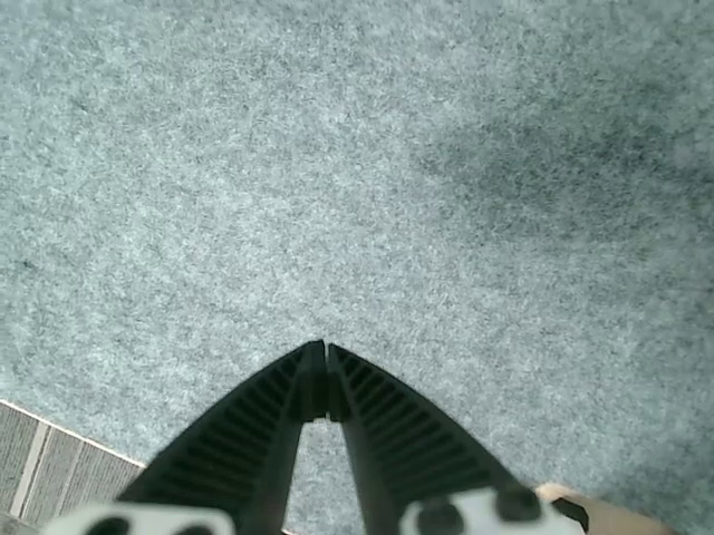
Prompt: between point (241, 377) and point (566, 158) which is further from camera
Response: Point (241, 377)

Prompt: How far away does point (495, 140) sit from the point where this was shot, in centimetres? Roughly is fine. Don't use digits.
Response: Twenty-one centimetres

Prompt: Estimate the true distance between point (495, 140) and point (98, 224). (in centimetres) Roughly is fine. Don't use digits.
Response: Eighteen centimetres

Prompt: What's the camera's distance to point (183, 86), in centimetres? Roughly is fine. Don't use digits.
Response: Twenty-one centimetres

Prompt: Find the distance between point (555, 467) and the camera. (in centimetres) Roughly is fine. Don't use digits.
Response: Twenty-four centimetres

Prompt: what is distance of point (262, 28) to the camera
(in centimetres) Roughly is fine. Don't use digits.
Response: Twenty-one centimetres

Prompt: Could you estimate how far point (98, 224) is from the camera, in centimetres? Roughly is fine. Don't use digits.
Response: Twenty-three centimetres

